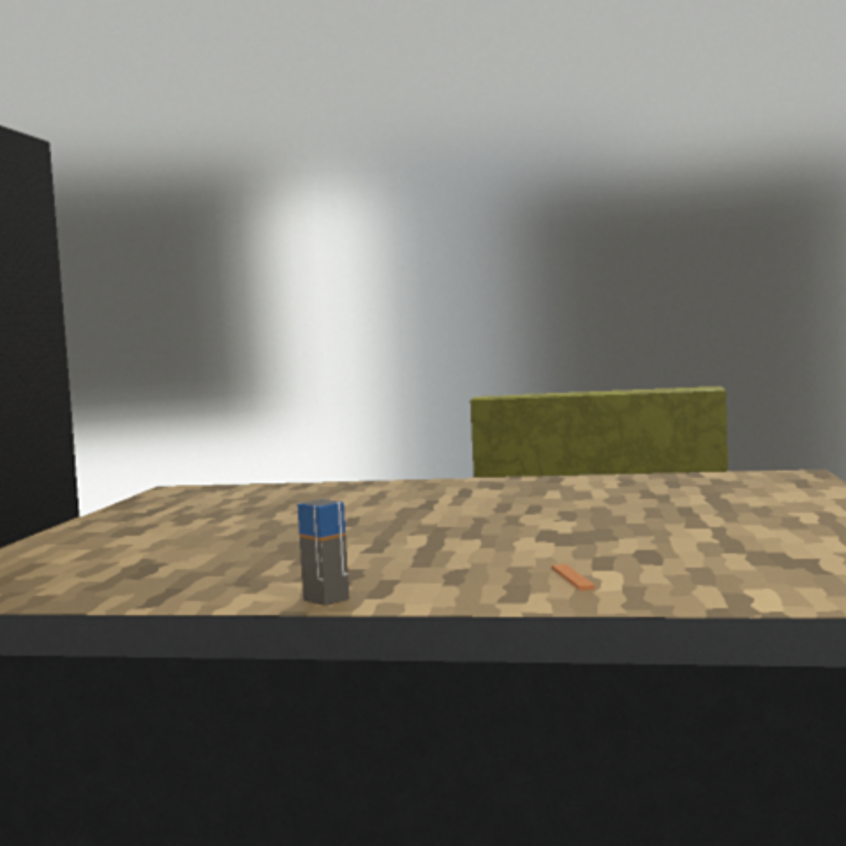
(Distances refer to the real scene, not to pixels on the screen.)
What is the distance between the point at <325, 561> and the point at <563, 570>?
about 19.0 cm
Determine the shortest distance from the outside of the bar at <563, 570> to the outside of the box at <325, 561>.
about 16.4 cm
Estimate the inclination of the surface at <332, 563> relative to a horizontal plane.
about 90 deg
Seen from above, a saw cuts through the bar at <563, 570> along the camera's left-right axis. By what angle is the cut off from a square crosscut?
about 9 deg
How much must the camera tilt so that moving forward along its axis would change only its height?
about 85 deg
